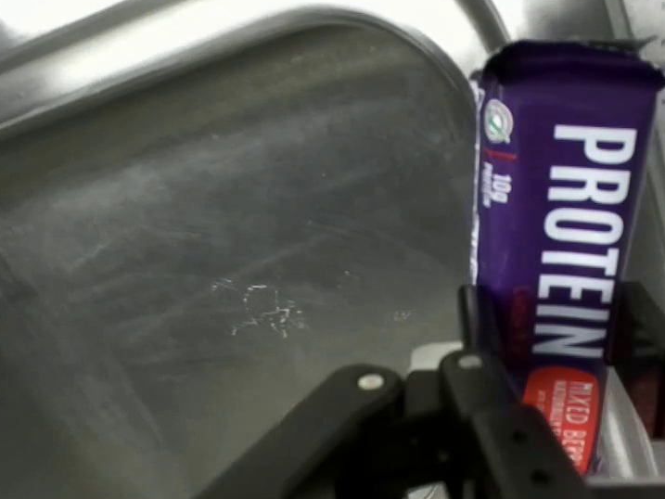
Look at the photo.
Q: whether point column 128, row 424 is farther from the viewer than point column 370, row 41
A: yep
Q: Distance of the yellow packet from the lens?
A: This photo doesn't show any yellow packet.
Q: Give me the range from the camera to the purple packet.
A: about 14.1 centimetres
